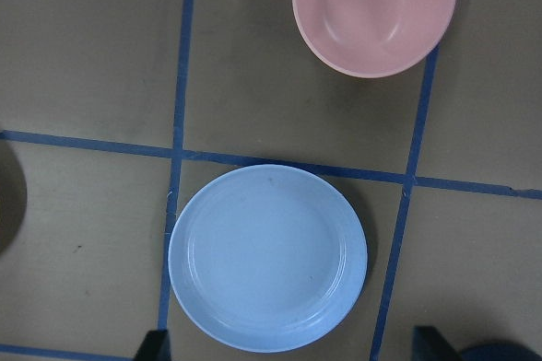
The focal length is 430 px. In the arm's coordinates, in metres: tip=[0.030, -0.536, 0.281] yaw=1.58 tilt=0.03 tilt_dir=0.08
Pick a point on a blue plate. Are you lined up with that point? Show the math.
Blue plate: pixel (268, 255)
Spot straight below the gripper: (268, 205)
Gap right in the image: about -0.002 m
Gap up in the image: about -0.055 m
Image right, in the arm's axes = (cos(yaw), sin(yaw)) = (cos(1.58), sin(1.58)) = (-0.009, 1.000)
Image up, in the arm's axes = (-sin(yaw), cos(yaw)) = (-1.000, -0.009)
Move = gap right * image right + gap up * image up = -0.002 * (-0.009, 1.000) + (-0.055) * (-1.000, -0.009) = (0.055, -0.002) m
Goal = tip + move = (0.030, -0.536) + (0.055, -0.002) = (0.085, -0.538) m
Length of the move = sqrt(0.055^2 + (-0.002)^2) = 0.055 m
Lined up (within 0.02 m)? 0.055 >= 0.02, so no
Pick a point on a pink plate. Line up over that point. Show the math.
Pink plate: pixel (371, 20)
Spot straight below the gripper: (268, 205)
Gap right in the image: about 0.098 m
Gap up in the image: about 0.176 m
Image right, in the arm's axes = (cos(yaw), sin(yaw)) = (cos(1.58), sin(1.58)) = (-0.009, 1.000)
Image up, in the arm's axes = (-sin(yaw), cos(yaw)) = (-1.000, -0.009)
Move = gap right * image right + gap up * image up = 0.098 * (-0.009, 1.000) + 0.176 * (-1.000, -0.009) = (-0.177, 0.096) m
Goal = tip + move = (0.030, -0.536) + (-0.177, 0.096) = (-0.147, -0.440) m
Length of the move = sqrt((-0.177)^2 + 0.096^2) = 0.201 m
Already lined up (within 0.02 m)? 0.201 >= 0.02, so no
